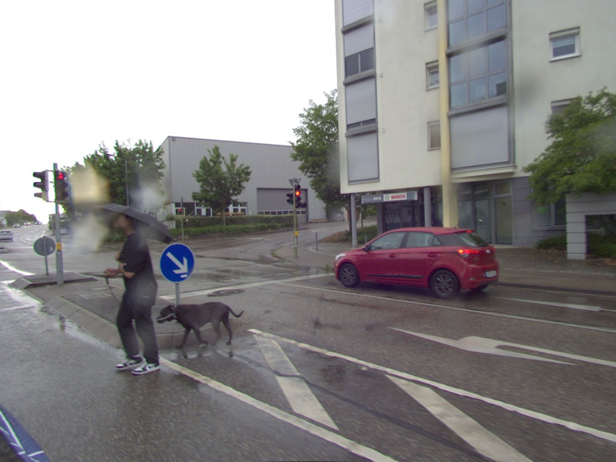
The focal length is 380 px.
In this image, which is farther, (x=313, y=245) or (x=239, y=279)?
(x=313, y=245)

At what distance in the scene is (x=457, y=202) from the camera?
17.2 m

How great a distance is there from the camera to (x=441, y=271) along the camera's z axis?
807 cm

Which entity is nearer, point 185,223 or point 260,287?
point 260,287

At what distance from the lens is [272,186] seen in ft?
177

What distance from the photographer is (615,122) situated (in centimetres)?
1182

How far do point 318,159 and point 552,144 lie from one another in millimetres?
12549

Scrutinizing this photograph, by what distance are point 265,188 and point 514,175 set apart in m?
40.1

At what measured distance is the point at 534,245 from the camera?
1594cm

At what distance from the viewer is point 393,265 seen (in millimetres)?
8664

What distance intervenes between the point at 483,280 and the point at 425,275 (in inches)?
44.1

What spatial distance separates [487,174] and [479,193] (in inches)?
34.6

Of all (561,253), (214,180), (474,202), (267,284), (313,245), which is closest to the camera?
(267,284)

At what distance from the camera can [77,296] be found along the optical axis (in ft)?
30.7

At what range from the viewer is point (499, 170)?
52.9ft

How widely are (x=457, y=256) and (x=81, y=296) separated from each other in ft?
26.6

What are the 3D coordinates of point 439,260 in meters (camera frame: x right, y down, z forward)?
(2.72, 0.58, 7.91)

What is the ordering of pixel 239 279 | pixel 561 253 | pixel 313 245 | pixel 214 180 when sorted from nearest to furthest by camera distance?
pixel 239 279, pixel 561 253, pixel 313 245, pixel 214 180

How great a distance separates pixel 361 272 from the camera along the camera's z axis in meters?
9.31

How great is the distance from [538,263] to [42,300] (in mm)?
13848

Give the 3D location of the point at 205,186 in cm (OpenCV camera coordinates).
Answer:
(-1067, -447, 3981)

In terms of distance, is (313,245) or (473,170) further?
(313,245)

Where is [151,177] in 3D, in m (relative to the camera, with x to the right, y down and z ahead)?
(-15.95, -5.30, 39.29)
